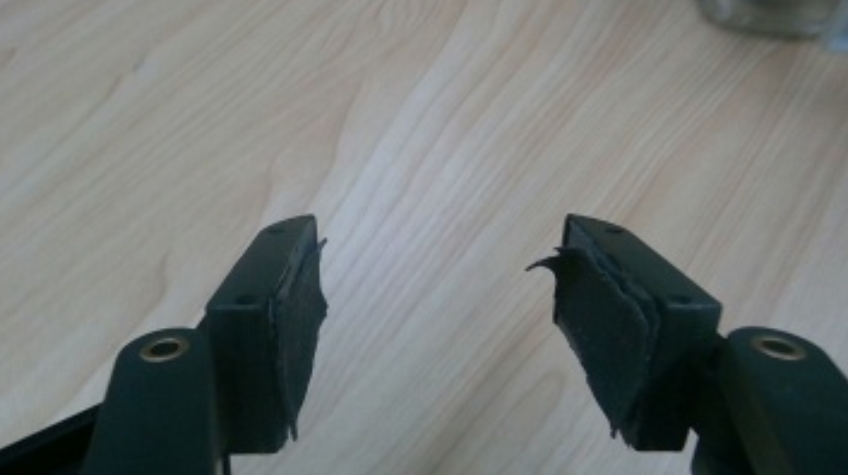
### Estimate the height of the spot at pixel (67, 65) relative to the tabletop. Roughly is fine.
around 0 inches

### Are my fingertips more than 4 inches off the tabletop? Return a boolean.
false

